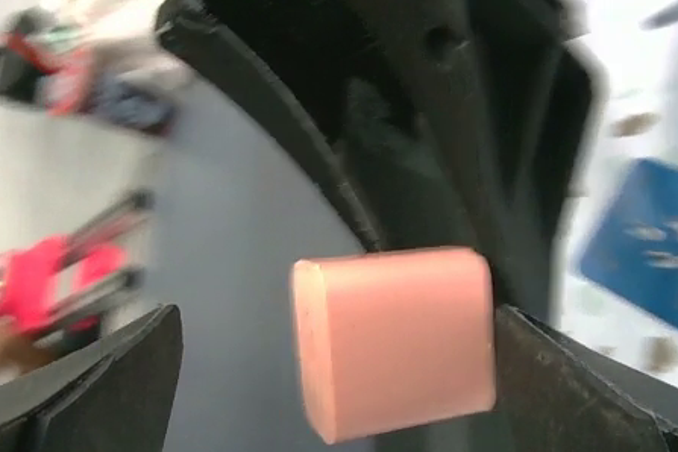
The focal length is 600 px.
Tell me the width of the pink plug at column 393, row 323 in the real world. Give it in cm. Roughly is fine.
5 cm or so.
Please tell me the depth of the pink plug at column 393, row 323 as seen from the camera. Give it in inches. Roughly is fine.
5 in, roughly.
